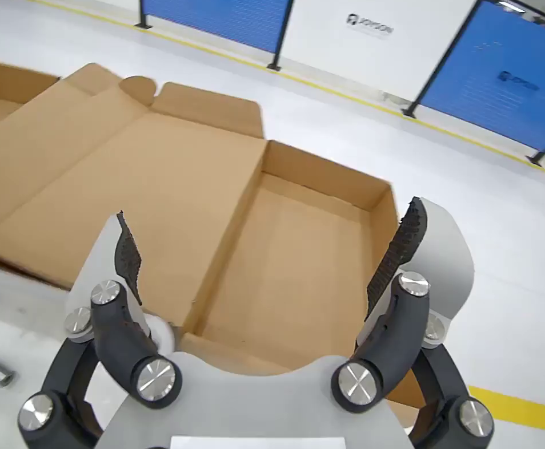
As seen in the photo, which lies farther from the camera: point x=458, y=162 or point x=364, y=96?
point x=364, y=96

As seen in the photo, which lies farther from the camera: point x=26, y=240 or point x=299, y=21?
point x=299, y=21

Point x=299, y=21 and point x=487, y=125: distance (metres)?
~2.0 m

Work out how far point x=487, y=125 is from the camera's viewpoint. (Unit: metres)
~2.4 m

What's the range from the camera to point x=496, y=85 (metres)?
~2.2 m

